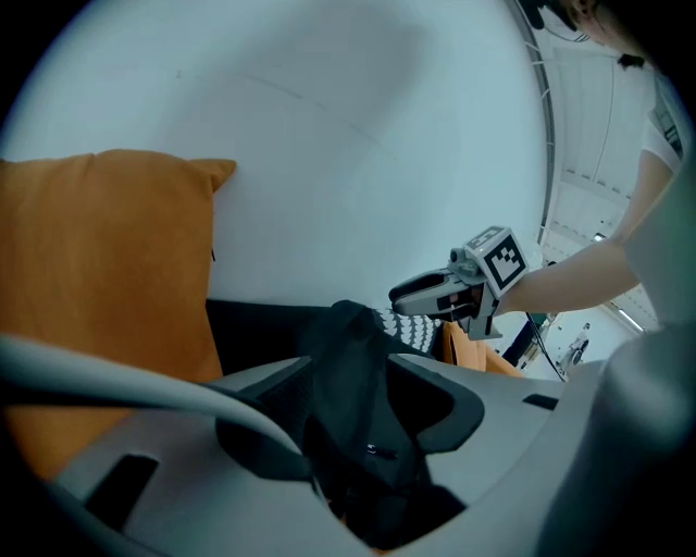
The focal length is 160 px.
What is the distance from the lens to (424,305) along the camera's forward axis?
219 millimetres

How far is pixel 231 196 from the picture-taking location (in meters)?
0.15

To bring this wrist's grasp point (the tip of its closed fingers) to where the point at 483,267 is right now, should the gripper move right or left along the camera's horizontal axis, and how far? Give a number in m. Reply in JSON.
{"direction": "right", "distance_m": 0.165}

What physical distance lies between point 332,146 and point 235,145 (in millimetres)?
117

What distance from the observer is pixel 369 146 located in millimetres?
202

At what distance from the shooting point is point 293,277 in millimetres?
237

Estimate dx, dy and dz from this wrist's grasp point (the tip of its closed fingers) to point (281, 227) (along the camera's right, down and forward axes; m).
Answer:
(-0.096, -0.118, 0.087)

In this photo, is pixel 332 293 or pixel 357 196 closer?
pixel 357 196

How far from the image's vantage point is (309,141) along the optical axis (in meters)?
0.17

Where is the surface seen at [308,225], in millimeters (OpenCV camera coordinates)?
(-57, -72, 216)

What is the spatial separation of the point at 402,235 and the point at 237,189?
0.29m

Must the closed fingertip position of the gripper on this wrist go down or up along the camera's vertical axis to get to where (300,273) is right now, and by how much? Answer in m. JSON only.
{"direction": "up", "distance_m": 0.060}

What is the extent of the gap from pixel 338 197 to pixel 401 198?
0.13 meters

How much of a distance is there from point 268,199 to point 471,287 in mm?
285

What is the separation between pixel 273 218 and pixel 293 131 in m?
0.11

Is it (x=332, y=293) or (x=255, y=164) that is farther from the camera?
(x=332, y=293)

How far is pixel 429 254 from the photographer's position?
39.0 centimetres

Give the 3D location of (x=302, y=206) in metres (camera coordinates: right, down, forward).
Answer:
(-0.061, -0.094, 0.199)

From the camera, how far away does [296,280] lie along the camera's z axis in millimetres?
241

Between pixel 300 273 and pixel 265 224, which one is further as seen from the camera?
pixel 300 273

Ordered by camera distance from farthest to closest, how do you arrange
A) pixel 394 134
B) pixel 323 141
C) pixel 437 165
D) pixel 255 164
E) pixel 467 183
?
pixel 467 183 > pixel 437 165 > pixel 394 134 > pixel 323 141 > pixel 255 164

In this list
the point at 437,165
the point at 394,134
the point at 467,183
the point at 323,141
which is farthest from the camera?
the point at 467,183

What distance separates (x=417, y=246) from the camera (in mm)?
353

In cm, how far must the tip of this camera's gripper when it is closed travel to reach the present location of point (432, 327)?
44.9

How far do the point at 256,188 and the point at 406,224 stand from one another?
26.4cm

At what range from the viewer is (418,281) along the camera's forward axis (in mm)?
262

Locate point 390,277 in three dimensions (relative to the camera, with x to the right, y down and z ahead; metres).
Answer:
(0.091, 0.000, 0.357)
